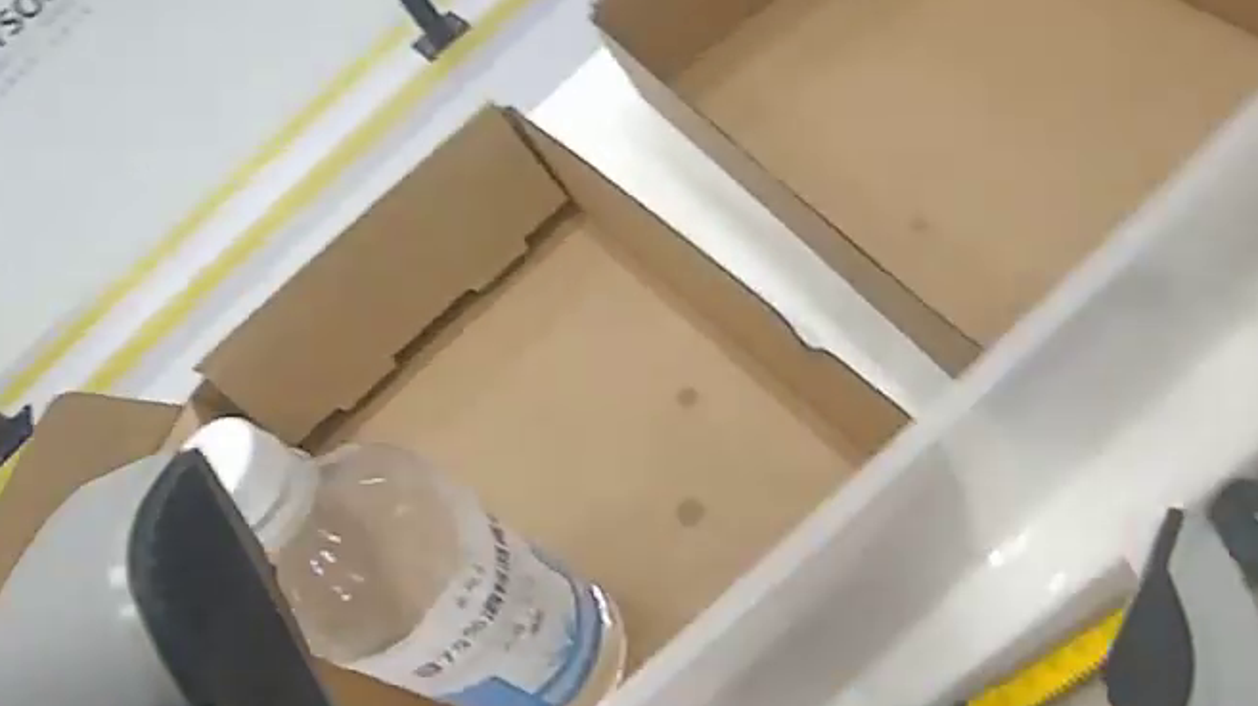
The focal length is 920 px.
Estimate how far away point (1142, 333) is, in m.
0.296
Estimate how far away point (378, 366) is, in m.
0.494
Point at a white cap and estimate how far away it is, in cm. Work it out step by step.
Pixel: (270, 485)
Edge pixels: (225, 419), (304, 525)
Size in the image = sqrt((304 - 225)^2 + (525 - 419)^2) = 132 px
Physical size: about 3.4 cm
Distance from the camera = focal length * physical size / size in the image = 920 * 3.4 / 132 = 23.7 cm
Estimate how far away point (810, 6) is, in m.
0.505
